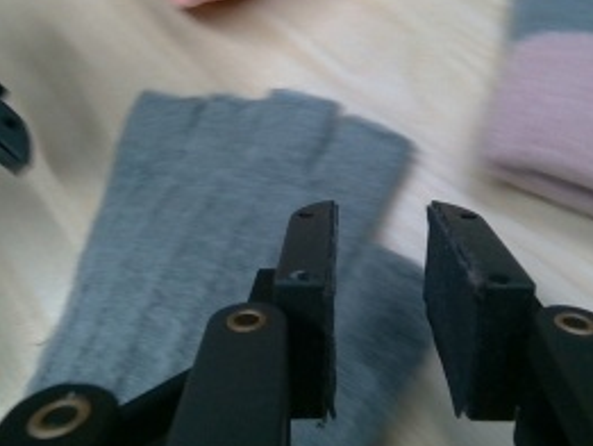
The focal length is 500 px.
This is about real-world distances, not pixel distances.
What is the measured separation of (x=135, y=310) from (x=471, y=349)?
103 mm

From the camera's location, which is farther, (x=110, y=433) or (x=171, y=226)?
(x=171, y=226)

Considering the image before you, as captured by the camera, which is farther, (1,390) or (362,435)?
(1,390)

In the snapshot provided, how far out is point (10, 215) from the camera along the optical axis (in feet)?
0.548

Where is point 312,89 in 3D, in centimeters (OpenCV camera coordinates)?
(0.6, -4.6, 17.0)

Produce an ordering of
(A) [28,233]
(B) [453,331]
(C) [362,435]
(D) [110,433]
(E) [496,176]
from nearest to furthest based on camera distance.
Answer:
(D) [110,433] < (B) [453,331] < (C) [362,435] < (E) [496,176] < (A) [28,233]

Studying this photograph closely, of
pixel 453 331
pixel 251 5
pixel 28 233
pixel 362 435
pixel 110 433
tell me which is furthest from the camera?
pixel 251 5

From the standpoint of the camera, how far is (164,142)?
0.167m

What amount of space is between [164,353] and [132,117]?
0.084 meters

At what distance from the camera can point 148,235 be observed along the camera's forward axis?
15.5cm

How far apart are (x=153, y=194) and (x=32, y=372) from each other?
6.0cm

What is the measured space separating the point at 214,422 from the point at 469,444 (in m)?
0.089

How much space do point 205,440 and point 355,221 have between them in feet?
0.327

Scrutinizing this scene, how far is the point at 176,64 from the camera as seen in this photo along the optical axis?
0.184m

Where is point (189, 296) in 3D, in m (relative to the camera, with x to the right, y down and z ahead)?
(-0.030, 0.021, 0.144)

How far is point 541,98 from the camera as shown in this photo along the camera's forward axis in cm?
13.4

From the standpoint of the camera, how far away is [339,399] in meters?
0.124

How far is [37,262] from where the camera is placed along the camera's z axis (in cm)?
15.8

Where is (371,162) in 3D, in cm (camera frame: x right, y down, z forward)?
(2.4, -1.9, 15.4)

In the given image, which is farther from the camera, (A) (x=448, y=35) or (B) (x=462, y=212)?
(A) (x=448, y=35)

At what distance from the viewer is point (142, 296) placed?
0.484 feet

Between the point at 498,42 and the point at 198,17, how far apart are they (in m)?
0.114

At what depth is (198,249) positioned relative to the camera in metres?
0.150
